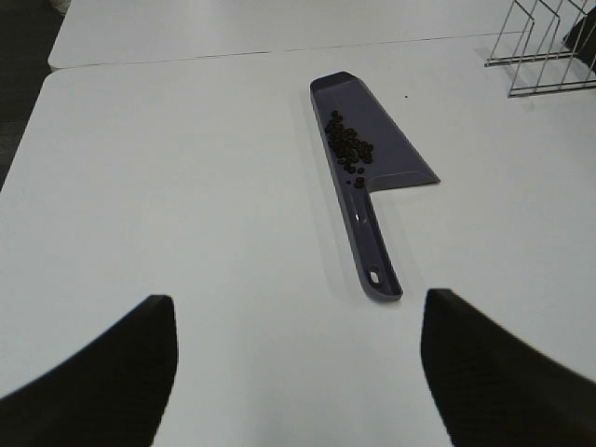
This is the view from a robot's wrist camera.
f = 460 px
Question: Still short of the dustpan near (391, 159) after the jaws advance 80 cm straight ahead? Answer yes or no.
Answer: No.

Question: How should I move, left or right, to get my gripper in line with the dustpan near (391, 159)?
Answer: Right.

